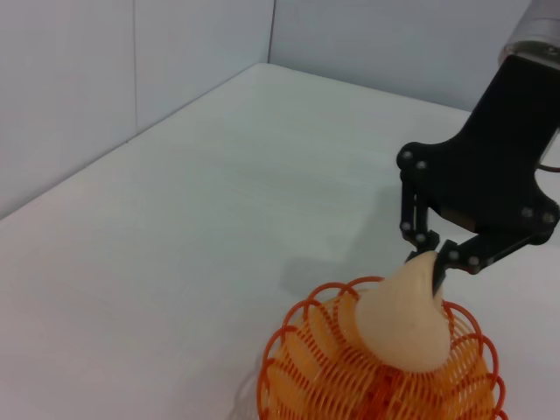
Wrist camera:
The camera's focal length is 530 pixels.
Prompt: The point at 402,67: how much farther than the point at 223,31?
Response: 12.0 centimeters

Prompt: The point at 108,132: how much farther than the point at 379,390?
Response: 21.8 centimeters

Prompt: The point at 292,79: how much farther than the point at 217,278?
Response: 41.8 centimeters

Prompt: Estimate the distance between the camera and the point at 51,73.
Response: 45.6 centimeters

Prompt: I want to know how far the point at 108,132 is from the point at 402,67.
Response: 49.3 centimeters

